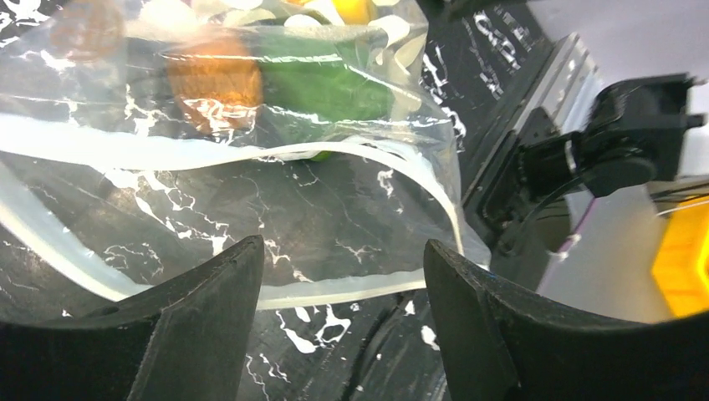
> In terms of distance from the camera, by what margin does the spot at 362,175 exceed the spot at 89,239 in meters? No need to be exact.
0.10 m
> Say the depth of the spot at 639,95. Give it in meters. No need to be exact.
0.30 m
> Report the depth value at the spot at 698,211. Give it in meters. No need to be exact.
0.56 m
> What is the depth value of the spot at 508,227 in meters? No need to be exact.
0.37 m
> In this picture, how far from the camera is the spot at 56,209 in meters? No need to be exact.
0.19 m
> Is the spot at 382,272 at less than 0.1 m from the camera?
No
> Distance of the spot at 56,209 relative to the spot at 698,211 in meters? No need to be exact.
0.80 m
